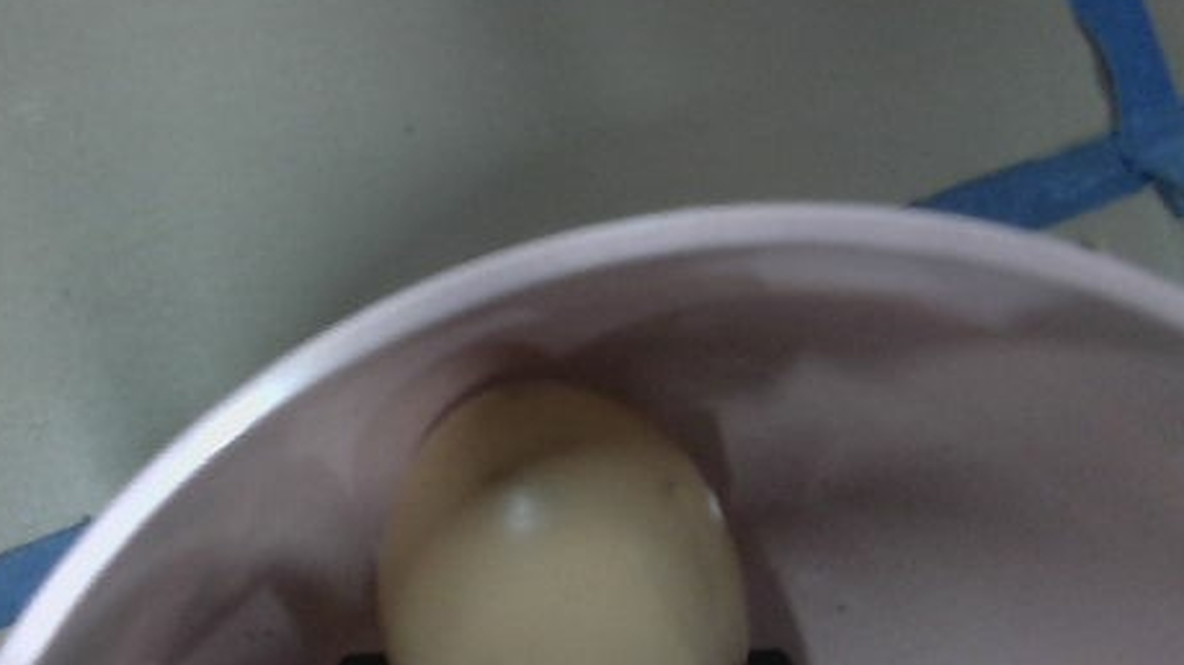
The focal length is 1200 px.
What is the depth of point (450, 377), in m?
0.164
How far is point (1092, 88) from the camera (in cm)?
16.7
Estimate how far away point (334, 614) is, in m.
0.165
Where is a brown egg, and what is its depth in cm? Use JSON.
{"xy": [566, 609], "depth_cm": 13.8}
